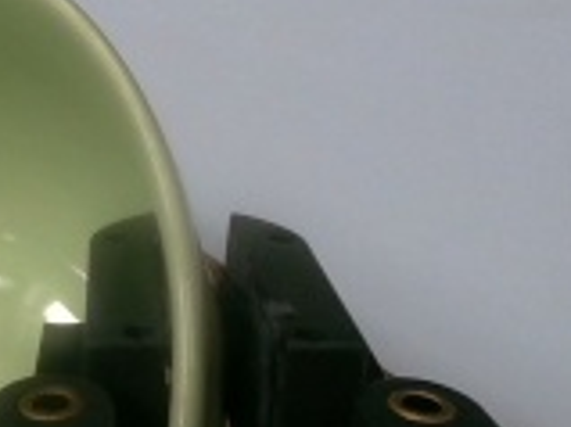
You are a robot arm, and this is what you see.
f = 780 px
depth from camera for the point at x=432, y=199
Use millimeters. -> 268 millimeters.
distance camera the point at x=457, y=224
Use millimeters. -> 261 millimeters.
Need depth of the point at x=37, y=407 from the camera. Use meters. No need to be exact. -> 0.07 meters.
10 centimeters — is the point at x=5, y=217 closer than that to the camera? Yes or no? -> No.
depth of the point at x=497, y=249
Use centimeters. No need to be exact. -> 25 centimeters.
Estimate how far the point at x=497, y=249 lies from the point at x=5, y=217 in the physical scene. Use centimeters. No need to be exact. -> 15 centimeters.
